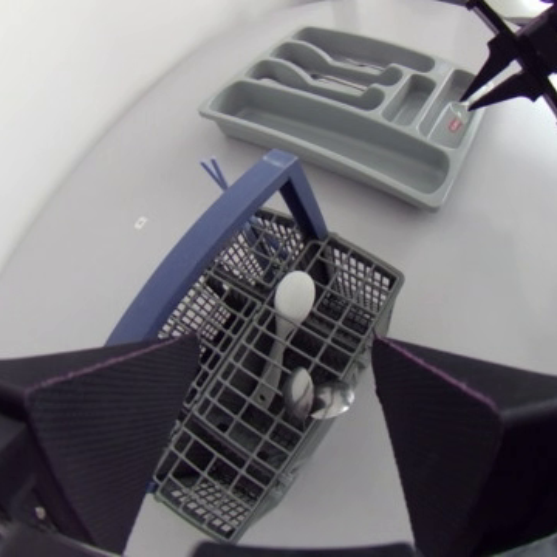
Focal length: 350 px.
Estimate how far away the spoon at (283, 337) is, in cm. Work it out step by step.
Real span ≈ 9.0 cm
Opposite edges: (266, 408), (300, 271)
Span in the image = √((300 - 266)² + (408 - 271)²) = 141 px
Depth = focal length × real span / span in the image = 350 × 9.0 / 141 = 22.3 cm
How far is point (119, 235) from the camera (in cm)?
45.2
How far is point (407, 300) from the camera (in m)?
0.342
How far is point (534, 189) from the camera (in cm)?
37.9
